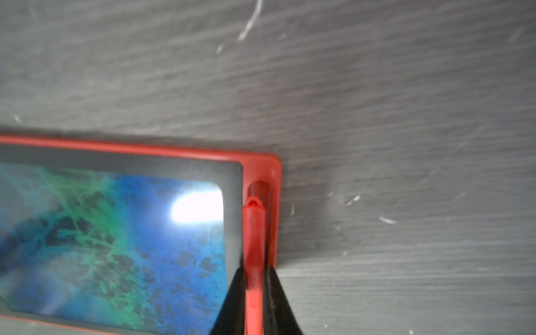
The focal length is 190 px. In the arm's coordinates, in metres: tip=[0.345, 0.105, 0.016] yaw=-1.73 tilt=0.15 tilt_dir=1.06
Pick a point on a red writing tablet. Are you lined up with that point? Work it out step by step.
Red writing tablet: pixel (115, 146)
Going straight down, the gripper lands at: (263, 275)
Error right in the picture ≈ -0.061 m
Error up in the picture ≈ 0.061 m
Picture right, in the arm's axes = (cos(yaw), sin(yaw)) = (cos(-1.73), sin(-1.73)) = (-0.159, -0.987)
Picture up, in the arm's axes = (-sin(yaw), cos(yaw)) = (0.987, -0.159)
Move = error right · picture right + error up · picture up = -0.061 · (-0.159, -0.987) + 0.061 · (0.987, -0.159) = (0.070, 0.051) m
Goal = tip + move = (0.345, 0.105) + (0.070, 0.051) = (0.415, 0.156) m
Distance to move = √(0.070² + 0.051²) = 0.087 m
Lined up (within 0.02 m)? 0.087 ≥ 0.02, so no
